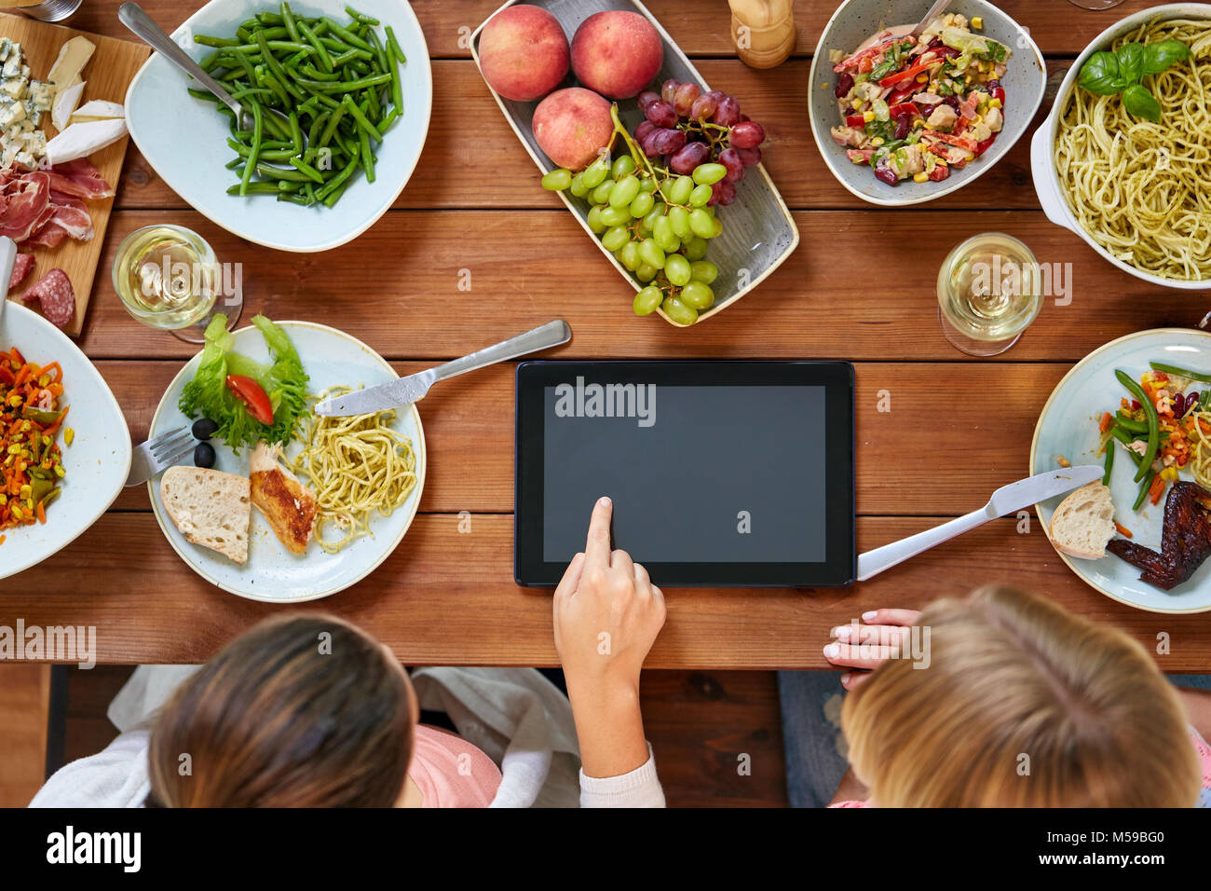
| est. distance the silver knife @ x=441, y=372 to the white plate with pasta @ x=265, y=544 | 0.190 m |
| the bunch of green grapes @ x=652, y=226 distance from viewpoint | 0.670 m |
| the black tablet computer @ x=690, y=468 ↔ the plate with chicken and vegetables @ x=286, y=463 distance | 0.311 m |
| the white plate with pasta @ x=265, y=544 camera distance | 0.713 m |
| camera-to-black tablet computer distance | 0.720 m |
| spatial distance the bunch of red grapes @ x=699, y=133 to the spot at x=1153, y=405 | 0.391 m |
| depth at the bunch of red grapes @ x=699, y=133 | 0.683 m |
| lens-to-plate with chicken and vegetables @ x=286, y=463 distance | 0.713 m |
